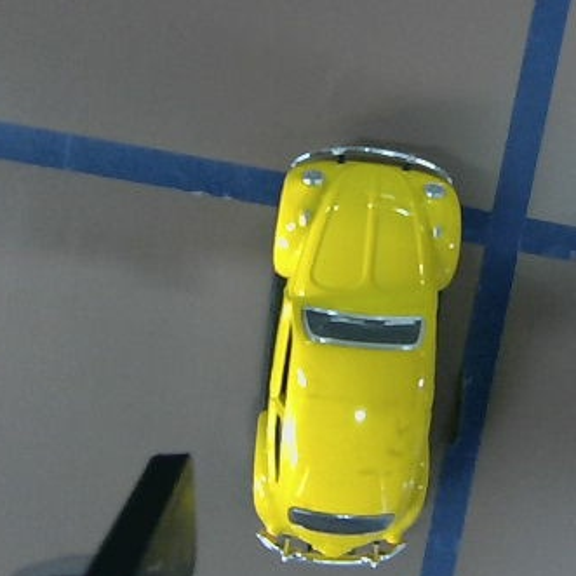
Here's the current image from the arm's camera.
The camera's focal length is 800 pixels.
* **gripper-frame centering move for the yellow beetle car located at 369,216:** 1.3 cm to the left; 4.6 cm up
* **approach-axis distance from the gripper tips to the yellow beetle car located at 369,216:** 3.9 cm
